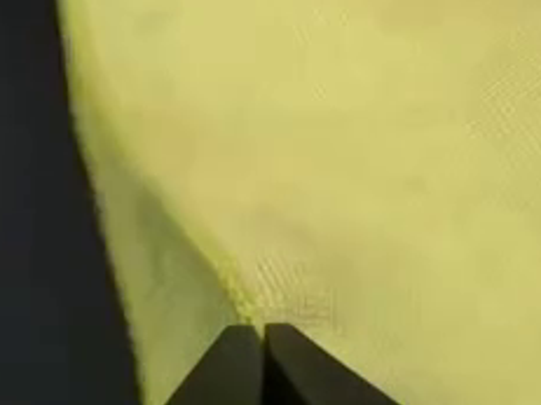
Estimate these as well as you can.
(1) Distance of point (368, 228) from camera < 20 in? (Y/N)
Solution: Y
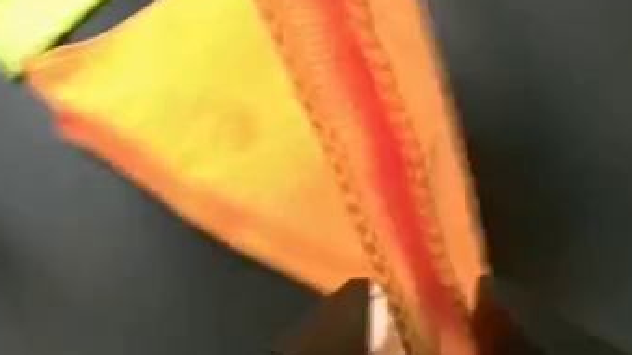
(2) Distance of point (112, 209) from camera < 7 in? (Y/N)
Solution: N
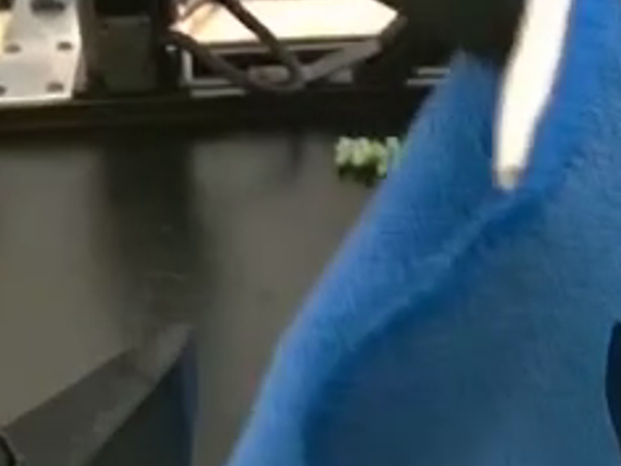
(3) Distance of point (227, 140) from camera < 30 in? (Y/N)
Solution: Y
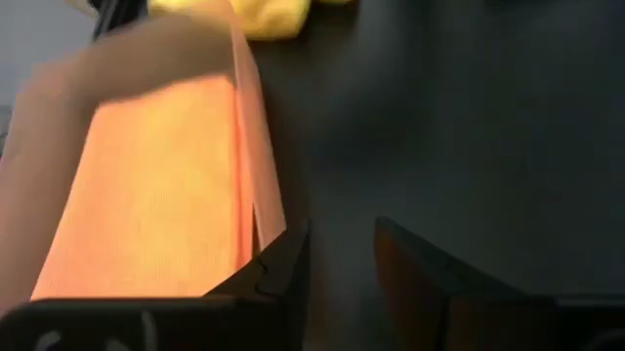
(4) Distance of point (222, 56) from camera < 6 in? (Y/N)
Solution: N
